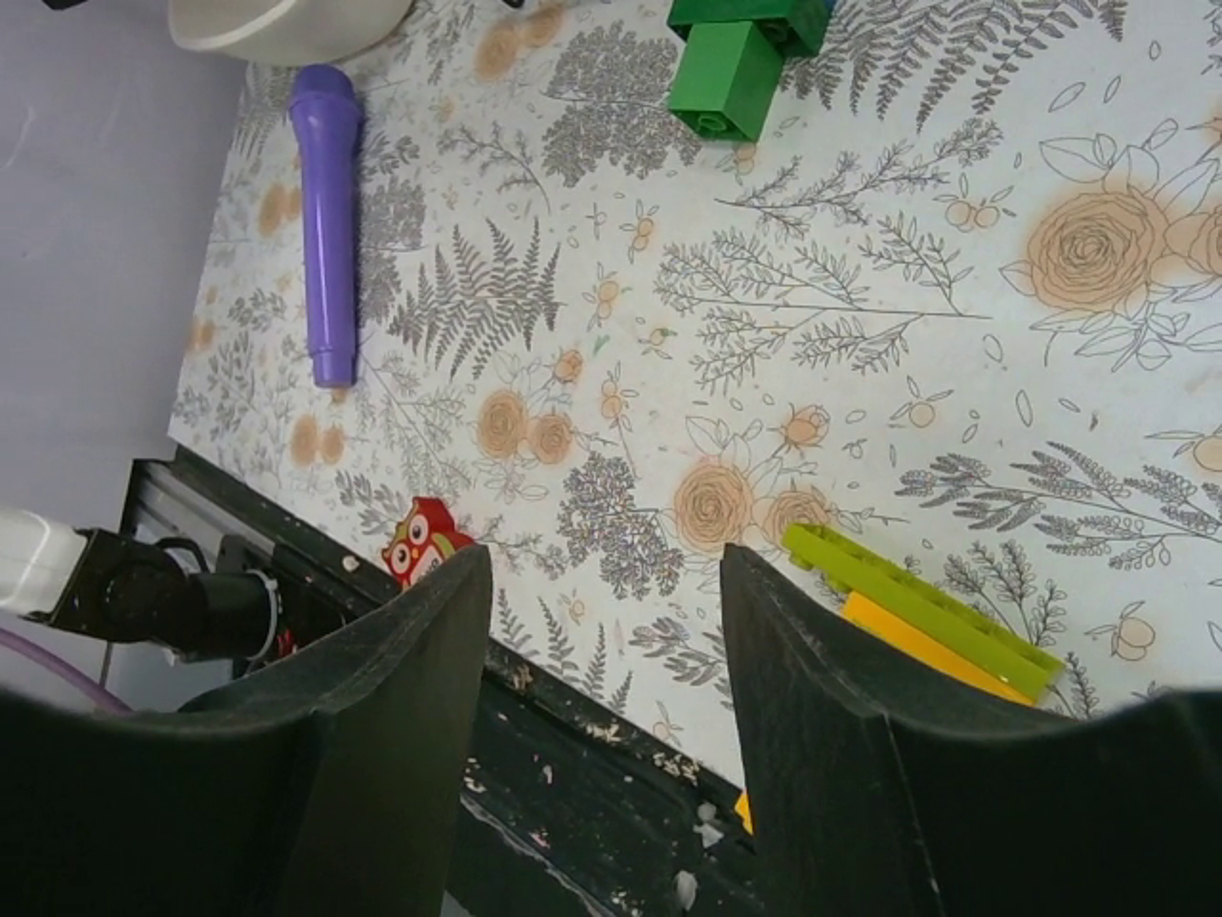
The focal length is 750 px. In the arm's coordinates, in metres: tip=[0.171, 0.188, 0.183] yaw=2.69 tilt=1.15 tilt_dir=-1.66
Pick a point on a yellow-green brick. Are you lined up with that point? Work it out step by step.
Yellow-green brick: pixel (936, 608)
Where the gripper would land if it went straight down: (867, 571)
Gap right in the image ≈ 0.022 m
Gap up in the image ≈ -0.013 m
Image right, in the arm's axes = (cos(yaw), sin(yaw)) = (cos(2.69), sin(2.69)) = (-0.900, 0.436)
Image up, in the arm's axes = (-sin(yaw), cos(yaw)) = (-0.436, -0.900)
Move = gap right · image right + gap up · image up = 0.022 · (-0.900, 0.436) + (-0.013) · (-0.436, -0.900) = (-0.014, 0.021) m
Goal = tip + move = (0.171, 0.188) + (-0.014, 0.021) = (0.157, 0.209) m
Length of the move = √((-0.014)² + 0.021²) = 0.025 m
Lined up (within 0.02 m)? 0.025 ≥ 0.02, so no
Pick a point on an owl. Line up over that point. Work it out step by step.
Owl: pixel (422, 541)
Where the gripper would land if it went straight down: (867, 571)
Gap right in the image ≈ -0.260 m
Gap up in the image ≈ 0.018 m
Image right, in the arm's axes = (cos(yaw), sin(yaw)) = (cos(2.69), sin(2.69)) = (-0.900, 0.436)
Image up, in the arm's axes = (-sin(yaw), cos(yaw)) = (-0.436, -0.900)
Move = gap right · image right + gap up · image up = -0.260 · (-0.900, 0.436) + 0.018 · (-0.436, -0.900) = (0.226, -0.130) m
Goal = tip + move = (0.171, 0.188) + (0.226, -0.130) = (0.397, 0.058) m
Length of the move = √(0.226² + (-0.130)²) = 0.261 m
Lined up already (within 0.02 m)? 0.261 ≥ 0.02, so no
